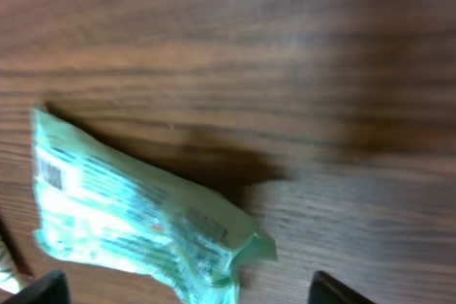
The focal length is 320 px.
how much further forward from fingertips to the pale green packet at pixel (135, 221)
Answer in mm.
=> Approximately 40 mm
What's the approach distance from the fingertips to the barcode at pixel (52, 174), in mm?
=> Approximately 56 mm
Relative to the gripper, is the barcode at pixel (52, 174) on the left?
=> Yes
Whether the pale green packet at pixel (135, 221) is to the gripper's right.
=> No
